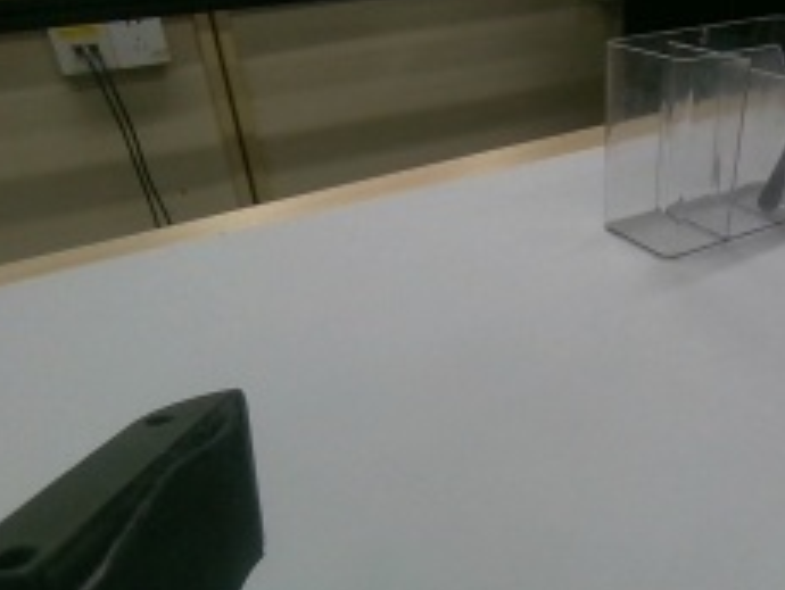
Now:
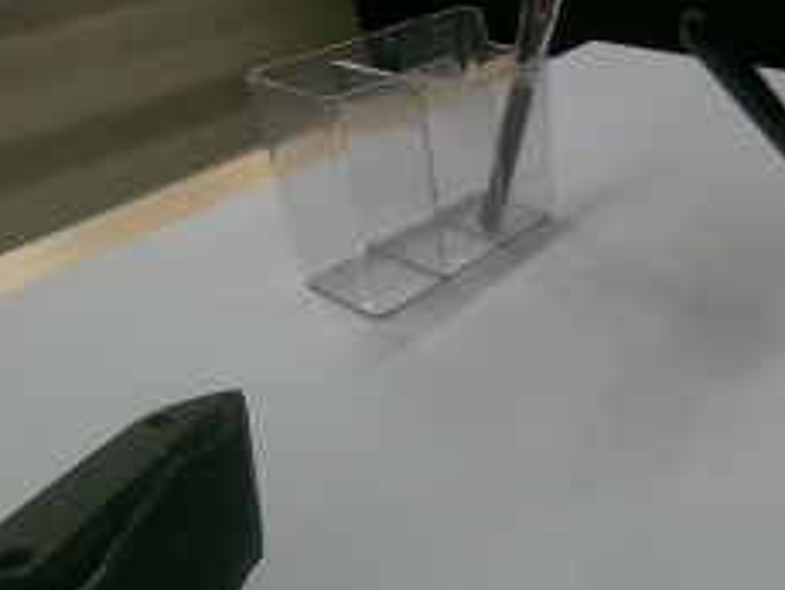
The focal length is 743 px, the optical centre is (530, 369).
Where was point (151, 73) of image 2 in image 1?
[435, 86]
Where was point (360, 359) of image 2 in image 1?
[651, 284]
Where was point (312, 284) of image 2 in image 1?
[610, 228]
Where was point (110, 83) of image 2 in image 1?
[401, 90]
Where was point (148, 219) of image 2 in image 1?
[461, 175]
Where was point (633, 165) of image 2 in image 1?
out of view
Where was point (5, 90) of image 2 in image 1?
[321, 85]
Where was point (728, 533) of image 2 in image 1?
out of view
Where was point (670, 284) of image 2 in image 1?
out of view
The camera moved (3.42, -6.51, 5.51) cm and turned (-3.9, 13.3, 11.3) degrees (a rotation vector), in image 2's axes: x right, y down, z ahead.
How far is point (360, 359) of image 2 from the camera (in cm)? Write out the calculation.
Match in image 1: (651, 284)
Lens distortion: small
With the camera's turn undone = (651, 284) rotated by (3.9, -13.3, -11.3) degrees = (455, 228)
Shift in y = 228 - 359 = -131 px
Pixels from centre = 228 - 369 = -141 px
Depth = (focal length · move down - pixels from centre · move ahead) / shift = (743 · (-6.51) - (-141) · 5.51) / (-131) = (-4836.93 - (-776.91)) / (-131) = -4060.02 / (-131) = 31.0 cm
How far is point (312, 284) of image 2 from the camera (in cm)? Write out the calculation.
Match in image 1: (610, 228)
Lens distortion: small
With the camera's turn undone = (610, 228) rotated by (3.9, -13.3, -11.3) degrees = (403, 178)
Shift in y = 178 - 284 = -106 px
Pixels from centre = 178 - 369 = -191 px
Depth = (focal length · move down - pixels from centre · move ahead) / shift = (743 · (-6.51) - (-191) · 5.51) / (-106) = (-4836.93 - (-1052.41)) / (-106) = -3784.52 / (-106) = 35.7 cm
